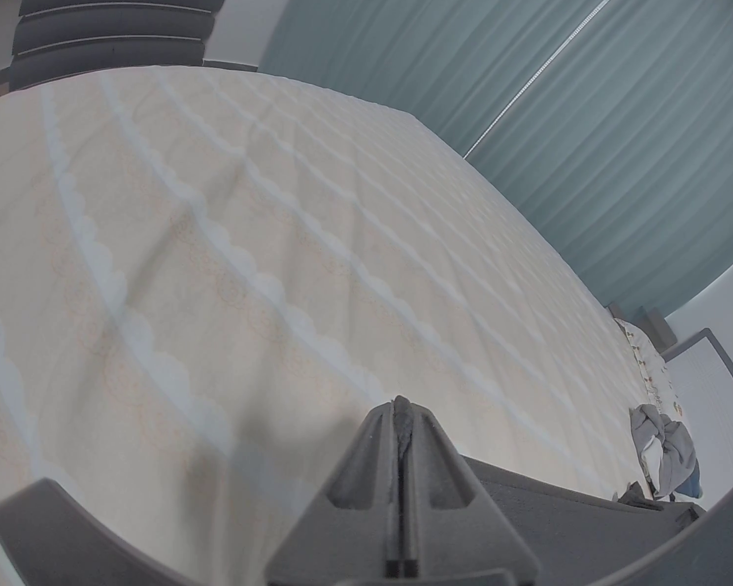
Q: How far from the camera would you say the surface at (x=227, y=293) is?
(1) 3 in (2) 11 in (3) 6 in
A: 3
Q: What is the depth value of the surface at (x=312, y=207)?
(1) 9 in (2) 20 in (3) 4 in (4) 42 in
A: 1
Q: How far away from the viewer does the surface at (x=435, y=191) sit?
(1) 9 in (2) 18 in (3) 4 in
A: 2
Q: Is the surface at (x=317, y=58) further away from the camera than the surface at (x=449, y=342)?
(1) Yes (2) No
A: 1
Q: Please give distance of the surface at (x=312, y=207) from the surface at (x=227, y=293).
(1) 5 in (2) 10 in
A: 1
Q: Please report the distance between the lens and the surface at (x=455, y=168).
(1) 127 in (2) 13 in (3) 28 in (4) 60 in
A: 3
Q: What's the spatial distance between the surface at (x=455, y=168) and the surface at (x=433, y=230)?
(1) 20 in (2) 47 in (3) 31 in
A: 1
